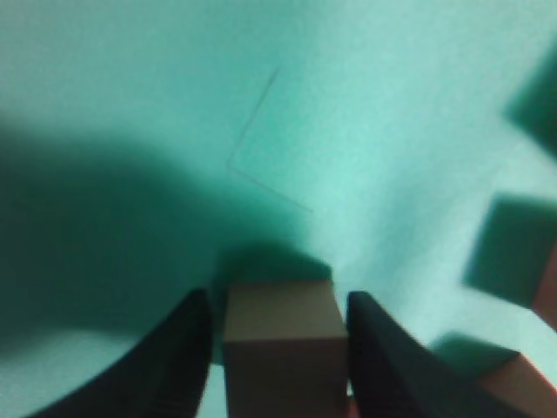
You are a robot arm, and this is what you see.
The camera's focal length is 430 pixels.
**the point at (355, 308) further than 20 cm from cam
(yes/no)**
No.

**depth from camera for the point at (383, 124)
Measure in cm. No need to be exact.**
12 cm.

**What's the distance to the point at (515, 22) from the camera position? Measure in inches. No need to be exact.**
4 in.

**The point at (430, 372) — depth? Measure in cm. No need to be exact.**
8 cm.

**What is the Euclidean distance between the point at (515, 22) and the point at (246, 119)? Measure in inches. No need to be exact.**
3 in.

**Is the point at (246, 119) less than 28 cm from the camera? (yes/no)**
Yes.

